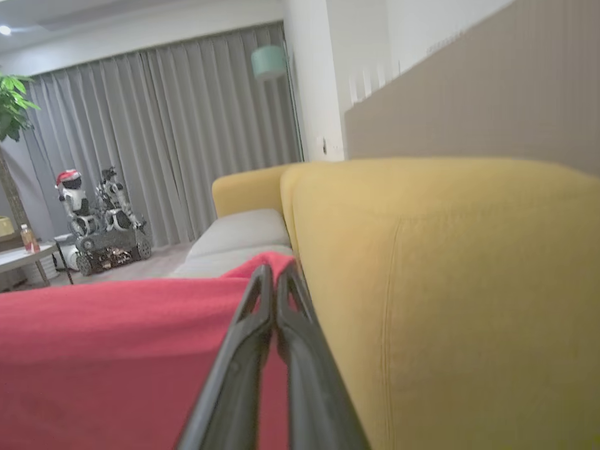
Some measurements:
camera range to the point at column 80, row 95:
10.3 ft
camera range to the point at column 14, row 36:
9.0 ft
camera range to the point at column 54, row 201:
10.7 ft
camera range to the point at column 86, row 107:
10.4 ft
camera range to the point at column 574, row 310:
1.0 ft
camera range to the point at column 457, row 225:
1.0 ft
